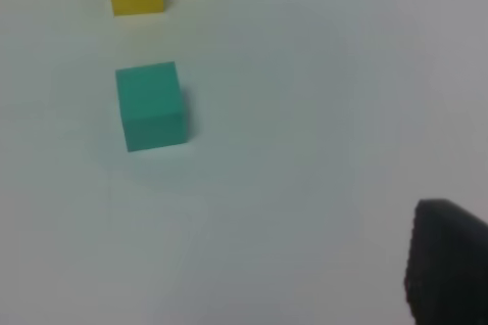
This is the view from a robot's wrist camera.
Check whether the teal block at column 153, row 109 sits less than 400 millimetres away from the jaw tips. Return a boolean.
True
